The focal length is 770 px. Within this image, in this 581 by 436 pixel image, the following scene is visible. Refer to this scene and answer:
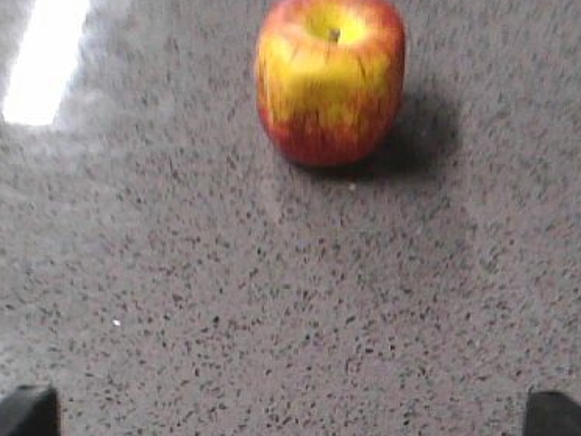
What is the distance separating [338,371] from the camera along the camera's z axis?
0.296 m

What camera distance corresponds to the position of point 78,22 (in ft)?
1.341

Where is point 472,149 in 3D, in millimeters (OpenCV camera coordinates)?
(84, -32, 360)

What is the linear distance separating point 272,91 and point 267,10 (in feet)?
0.354

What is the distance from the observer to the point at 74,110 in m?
0.375

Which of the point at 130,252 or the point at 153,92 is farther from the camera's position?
the point at 153,92

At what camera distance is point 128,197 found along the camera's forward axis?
13.59 inches

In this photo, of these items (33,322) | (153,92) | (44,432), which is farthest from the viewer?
(153,92)

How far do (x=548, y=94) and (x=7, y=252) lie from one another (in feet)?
0.859

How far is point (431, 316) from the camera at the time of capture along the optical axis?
1.015 feet

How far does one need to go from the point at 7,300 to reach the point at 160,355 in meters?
0.070

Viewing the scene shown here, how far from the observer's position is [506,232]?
13.14 inches

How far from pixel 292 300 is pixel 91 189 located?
4.23 inches

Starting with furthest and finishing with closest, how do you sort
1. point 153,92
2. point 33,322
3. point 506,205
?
point 153,92 → point 506,205 → point 33,322

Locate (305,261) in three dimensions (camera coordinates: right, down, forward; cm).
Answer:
(0.6, 1.8, 32.4)

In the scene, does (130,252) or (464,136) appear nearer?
(130,252)

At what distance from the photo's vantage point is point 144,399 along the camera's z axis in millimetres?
291

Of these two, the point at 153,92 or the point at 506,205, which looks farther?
the point at 153,92

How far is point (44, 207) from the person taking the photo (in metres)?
0.344

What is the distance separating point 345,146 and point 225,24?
0.118 meters

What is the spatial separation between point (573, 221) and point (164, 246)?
0.585ft

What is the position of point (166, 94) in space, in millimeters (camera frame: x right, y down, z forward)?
(-61, -60, 380)

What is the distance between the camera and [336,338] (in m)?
0.304
